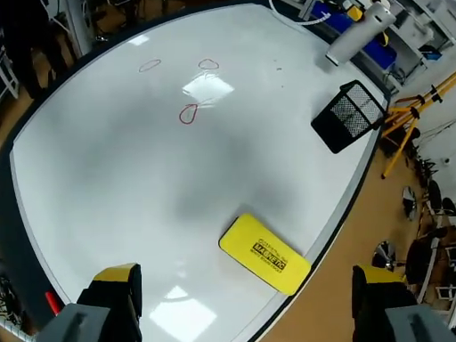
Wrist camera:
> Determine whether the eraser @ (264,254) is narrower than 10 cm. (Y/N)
Y
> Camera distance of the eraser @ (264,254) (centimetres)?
19.8 cm
